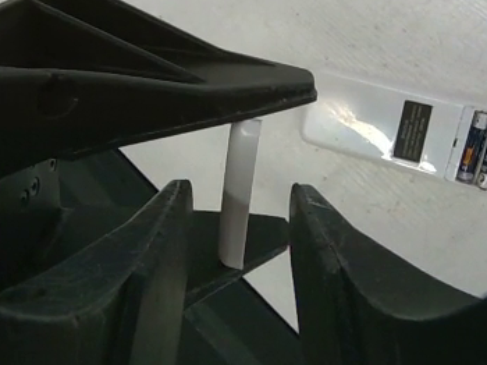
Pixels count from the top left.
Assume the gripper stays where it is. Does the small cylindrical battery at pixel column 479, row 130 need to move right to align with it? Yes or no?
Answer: no
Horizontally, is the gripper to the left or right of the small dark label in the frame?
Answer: left
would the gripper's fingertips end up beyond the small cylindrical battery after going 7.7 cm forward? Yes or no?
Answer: no
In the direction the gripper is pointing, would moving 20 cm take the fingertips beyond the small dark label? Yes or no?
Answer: yes
